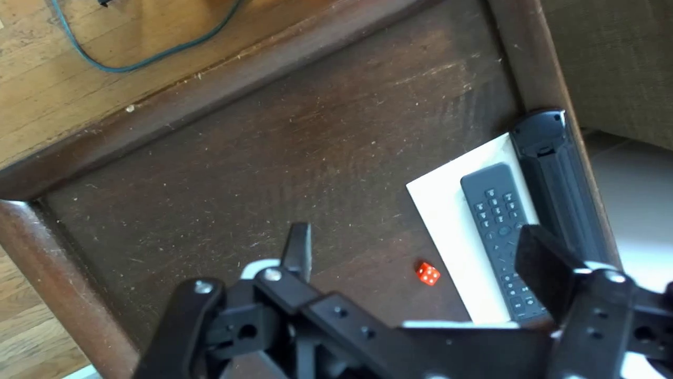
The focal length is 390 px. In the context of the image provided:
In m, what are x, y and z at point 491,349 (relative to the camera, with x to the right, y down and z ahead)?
(0.035, 0.036, 0.088)

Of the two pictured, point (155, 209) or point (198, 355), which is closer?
point (198, 355)

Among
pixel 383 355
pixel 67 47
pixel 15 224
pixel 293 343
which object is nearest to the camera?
pixel 383 355

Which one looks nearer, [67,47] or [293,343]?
[293,343]

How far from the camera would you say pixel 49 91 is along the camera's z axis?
37.83 inches

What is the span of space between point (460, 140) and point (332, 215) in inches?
5.65

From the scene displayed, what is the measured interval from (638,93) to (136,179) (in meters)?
0.725

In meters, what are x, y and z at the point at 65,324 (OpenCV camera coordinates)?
(-0.248, 0.121, 0.350)

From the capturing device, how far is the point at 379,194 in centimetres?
37.7

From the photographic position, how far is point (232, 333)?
4.42 inches

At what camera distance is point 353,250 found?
38.9cm

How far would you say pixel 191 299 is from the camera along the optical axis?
101mm

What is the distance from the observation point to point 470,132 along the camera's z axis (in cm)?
37.0

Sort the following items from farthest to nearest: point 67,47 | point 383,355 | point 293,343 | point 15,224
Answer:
1. point 67,47
2. point 15,224
3. point 293,343
4. point 383,355

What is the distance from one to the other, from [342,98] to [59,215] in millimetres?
283

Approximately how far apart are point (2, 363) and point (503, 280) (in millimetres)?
1421

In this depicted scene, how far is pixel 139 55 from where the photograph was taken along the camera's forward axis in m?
0.955

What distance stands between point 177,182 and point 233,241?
0.076 meters

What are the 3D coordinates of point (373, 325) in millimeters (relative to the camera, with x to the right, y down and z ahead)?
(8, 30, 87)

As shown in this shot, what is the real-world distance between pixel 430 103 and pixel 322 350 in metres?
0.303

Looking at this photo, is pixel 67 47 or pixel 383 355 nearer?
pixel 383 355

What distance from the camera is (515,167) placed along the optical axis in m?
0.374

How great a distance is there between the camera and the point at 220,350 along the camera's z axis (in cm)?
11.1
